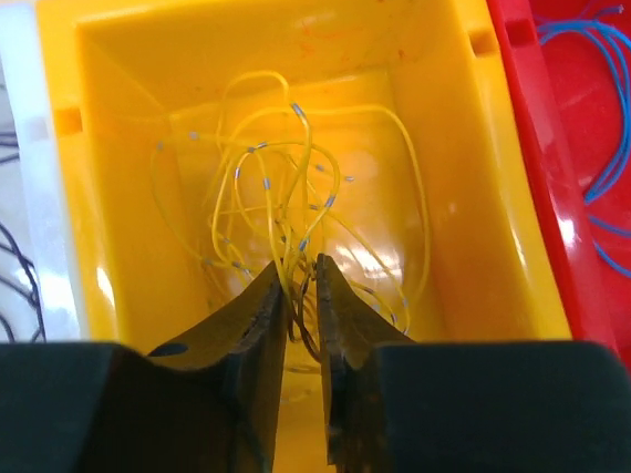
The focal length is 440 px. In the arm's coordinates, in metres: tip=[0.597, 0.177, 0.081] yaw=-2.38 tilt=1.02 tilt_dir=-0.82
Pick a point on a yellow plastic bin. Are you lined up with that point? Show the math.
Yellow plastic bin: at (385, 24)
Spot straight below the gripper: (302, 266)
Error right in the picture ≈ 0.029 m
Error up in the picture ≈ 0.079 m
Picture right, in the arm's axes = (cos(yaw), sin(yaw)) = (cos(-2.38), sin(-2.38)) = (-0.724, -0.690)
Picture up, in the arm's axes = (-sin(yaw), cos(yaw)) = (0.690, -0.724)
Move = error right × picture right + error up × picture up = 0.029 × (-0.724, -0.690) + 0.079 × (0.690, -0.724) = (0.034, -0.077) m
Goal = tip + move = (0.597, 0.177) + (0.034, -0.077) = (0.631, 0.100) m
Length of the move = √(0.034² + (-0.077)²) = 0.084 m
Lined up (within 0.02 m)? 0.084 ≥ 0.02, so no
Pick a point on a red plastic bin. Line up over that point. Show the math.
Red plastic bin: at (565, 99)
Spot straight below the gripper: (302, 266)
Error right in the picture ≈ 0.117 m
Error up in the picture ≈ 0.074 m
Picture right, in the arm's axes = (cos(yaw), sin(yaw)) = (cos(-2.38), sin(-2.38)) = (-0.724, -0.690)
Picture up, in the arm's axes = (-sin(yaw), cos(yaw)) = (0.690, -0.724)
Move = error right × picture right + error up × picture up = 0.117 × (-0.724, -0.690) + 0.074 × (0.690, -0.724) = (-0.034, -0.134) m
Goal = tip + move = (0.597, 0.177) + (-0.034, -0.134) = (0.563, 0.043) m
Length of the move = √((-0.034)² + (-0.134)²) = 0.138 m
Lined up already (within 0.02 m)? 0.138 ≥ 0.02, so no
